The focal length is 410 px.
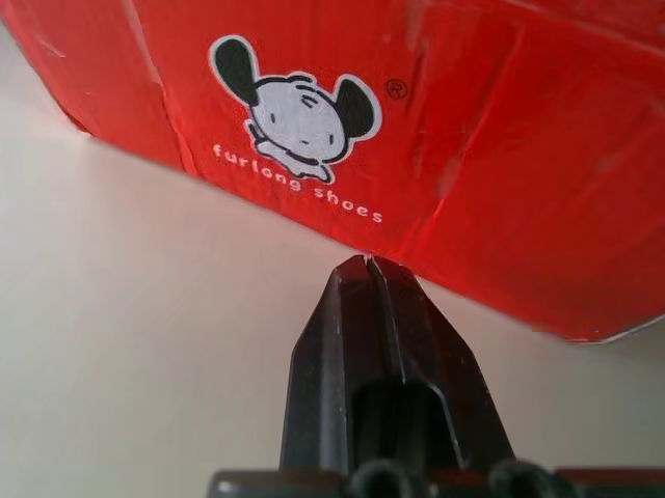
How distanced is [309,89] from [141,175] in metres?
0.094

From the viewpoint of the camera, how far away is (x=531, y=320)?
13.7cm

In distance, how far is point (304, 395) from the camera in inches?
2.37

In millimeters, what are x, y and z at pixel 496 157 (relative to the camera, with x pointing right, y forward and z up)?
(36, 89, 21)

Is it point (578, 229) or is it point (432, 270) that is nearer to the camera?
point (578, 229)

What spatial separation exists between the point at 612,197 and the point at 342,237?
0.081m

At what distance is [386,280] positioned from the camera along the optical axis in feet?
0.249

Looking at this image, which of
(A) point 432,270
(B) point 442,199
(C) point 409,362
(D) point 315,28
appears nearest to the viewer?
(C) point 409,362

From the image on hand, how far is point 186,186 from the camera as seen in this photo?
159 millimetres

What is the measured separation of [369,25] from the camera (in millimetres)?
75

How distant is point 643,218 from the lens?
85 millimetres

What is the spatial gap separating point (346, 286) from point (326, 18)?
2.03 inches

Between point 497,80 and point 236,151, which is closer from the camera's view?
point 497,80

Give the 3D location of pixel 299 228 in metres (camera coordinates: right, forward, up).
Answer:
(-0.012, 0.150, 0.009)

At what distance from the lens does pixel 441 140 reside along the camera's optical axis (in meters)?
0.092

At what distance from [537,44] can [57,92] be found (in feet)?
0.514

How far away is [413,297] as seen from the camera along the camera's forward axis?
0.239 feet

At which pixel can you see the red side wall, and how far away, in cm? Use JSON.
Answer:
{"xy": [436, 134], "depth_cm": 9.1}
